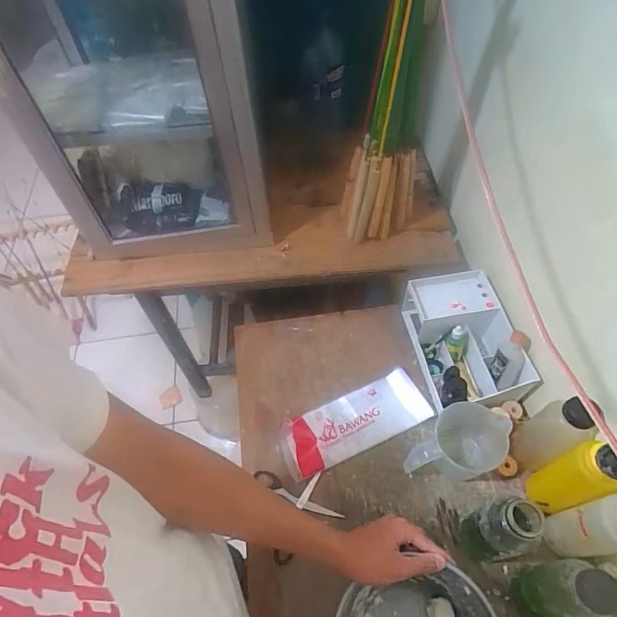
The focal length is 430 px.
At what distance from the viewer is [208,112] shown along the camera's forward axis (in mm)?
663

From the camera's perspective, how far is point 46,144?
0.640m

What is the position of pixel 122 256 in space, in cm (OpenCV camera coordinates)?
(-37.0, -10.4, 85.0)

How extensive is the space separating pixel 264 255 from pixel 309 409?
314 mm

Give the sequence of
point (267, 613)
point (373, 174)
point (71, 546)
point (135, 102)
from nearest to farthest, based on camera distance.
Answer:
point (71, 546) → point (267, 613) → point (135, 102) → point (373, 174)

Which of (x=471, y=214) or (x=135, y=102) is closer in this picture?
(x=135, y=102)

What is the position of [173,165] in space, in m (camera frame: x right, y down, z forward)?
(-0.251, -0.267, 0.794)

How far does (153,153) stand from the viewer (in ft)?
2.564

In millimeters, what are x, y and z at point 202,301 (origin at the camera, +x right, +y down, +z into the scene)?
(-391, -24, 1565)

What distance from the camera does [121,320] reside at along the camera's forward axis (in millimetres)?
1775

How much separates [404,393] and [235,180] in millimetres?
487

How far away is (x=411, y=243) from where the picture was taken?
873mm

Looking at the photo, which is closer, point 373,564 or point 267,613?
point 373,564

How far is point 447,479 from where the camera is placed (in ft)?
2.244

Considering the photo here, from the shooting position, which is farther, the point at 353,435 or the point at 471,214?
the point at 471,214

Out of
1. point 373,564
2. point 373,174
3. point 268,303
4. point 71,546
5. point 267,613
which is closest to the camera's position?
point 71,546

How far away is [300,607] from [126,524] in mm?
391

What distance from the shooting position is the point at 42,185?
154.8 centimetres

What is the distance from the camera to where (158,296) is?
2.959 ft

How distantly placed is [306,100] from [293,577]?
0.876 m

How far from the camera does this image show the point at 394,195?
0.811 meters

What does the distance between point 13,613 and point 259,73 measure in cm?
96.8

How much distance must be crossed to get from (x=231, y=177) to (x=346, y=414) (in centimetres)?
46.7
